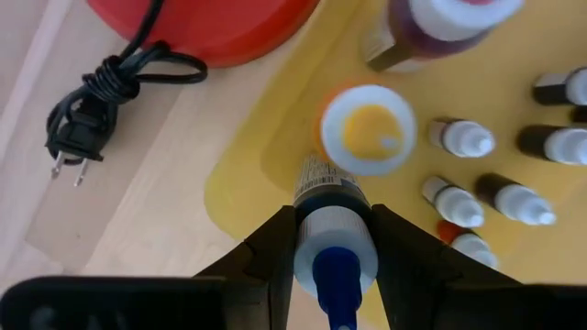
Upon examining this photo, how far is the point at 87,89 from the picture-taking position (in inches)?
6.28

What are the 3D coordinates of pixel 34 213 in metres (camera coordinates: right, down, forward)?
(-0.181, 0.031, 0.203)

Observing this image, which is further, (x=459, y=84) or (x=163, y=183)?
(x=163, y=183)

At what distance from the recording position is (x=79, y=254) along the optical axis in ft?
0.67

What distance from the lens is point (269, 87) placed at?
179mm

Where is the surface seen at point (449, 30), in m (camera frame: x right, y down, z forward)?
(0.044, -0.039, 0.084)

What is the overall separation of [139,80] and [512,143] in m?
0.22

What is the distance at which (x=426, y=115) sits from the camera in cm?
17.7

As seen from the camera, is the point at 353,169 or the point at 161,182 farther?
the point at 161,182

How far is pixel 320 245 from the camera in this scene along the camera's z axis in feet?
0.28

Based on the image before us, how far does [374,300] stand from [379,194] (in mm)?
77

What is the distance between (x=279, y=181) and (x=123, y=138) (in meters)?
0.10

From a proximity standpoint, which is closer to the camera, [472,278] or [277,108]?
[472,278]

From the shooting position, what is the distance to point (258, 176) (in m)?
0.19

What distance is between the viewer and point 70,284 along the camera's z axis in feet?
0.12

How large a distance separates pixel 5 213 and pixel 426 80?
11.47 inches

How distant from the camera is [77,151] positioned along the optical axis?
0.17 meters
